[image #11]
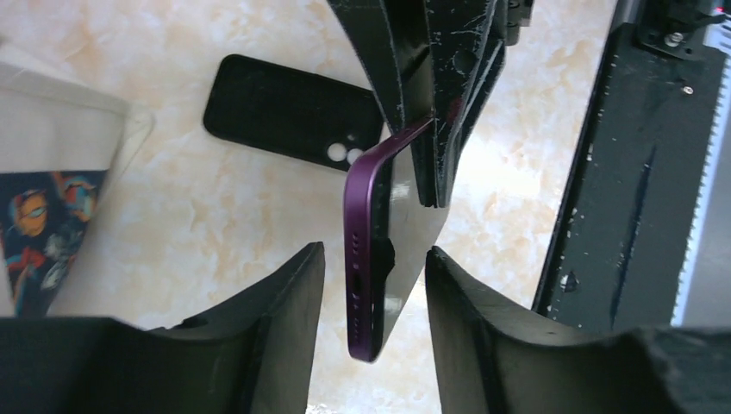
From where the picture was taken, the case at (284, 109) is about 13.0 inches away.
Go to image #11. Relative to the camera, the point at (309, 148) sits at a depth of 12.9 inches.
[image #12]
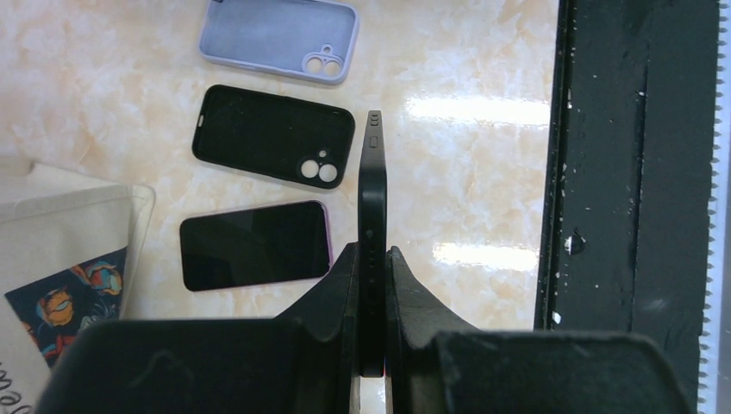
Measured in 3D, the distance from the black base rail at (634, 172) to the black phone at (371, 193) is 12.3 inches.
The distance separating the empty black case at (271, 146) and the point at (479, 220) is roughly 8.0 inches.
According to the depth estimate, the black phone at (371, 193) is 3.9 inches from the camera.
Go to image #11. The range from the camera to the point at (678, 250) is 13.8 inches.
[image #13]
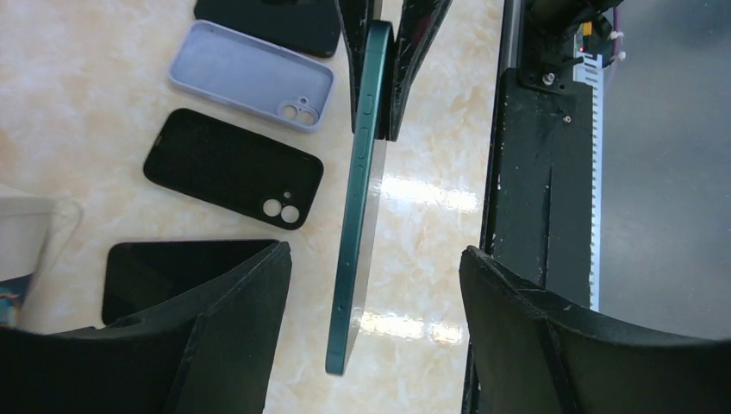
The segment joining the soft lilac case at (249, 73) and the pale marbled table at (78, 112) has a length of 6.2 inches.
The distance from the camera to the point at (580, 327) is 2.8 inches.
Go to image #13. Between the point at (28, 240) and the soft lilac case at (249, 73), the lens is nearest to the point at (28, 240).
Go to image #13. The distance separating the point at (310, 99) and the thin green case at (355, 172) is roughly 10.4 inches.
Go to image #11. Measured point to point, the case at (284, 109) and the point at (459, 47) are 9.4 inches apart.
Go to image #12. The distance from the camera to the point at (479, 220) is 13.1 inches.
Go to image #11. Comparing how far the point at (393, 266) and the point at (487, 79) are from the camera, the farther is the point at (487, 79).
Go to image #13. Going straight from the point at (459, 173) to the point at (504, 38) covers 7.5 inches.
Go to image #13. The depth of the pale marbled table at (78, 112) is 13.2 inches.
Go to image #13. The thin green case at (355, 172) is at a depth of 5.5 inches.
